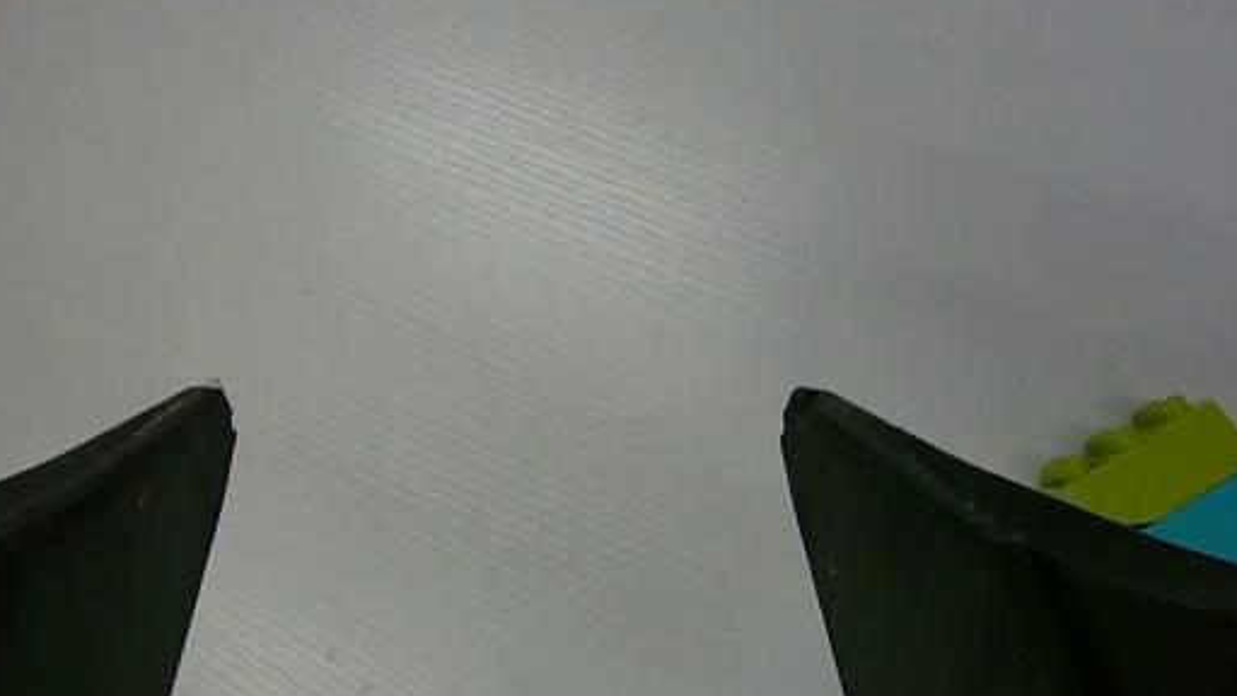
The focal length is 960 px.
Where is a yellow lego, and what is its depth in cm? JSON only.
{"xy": [1146, 467], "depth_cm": 25.8}
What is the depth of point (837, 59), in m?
0.337
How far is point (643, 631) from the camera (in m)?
0.311
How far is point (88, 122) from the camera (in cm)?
41.8
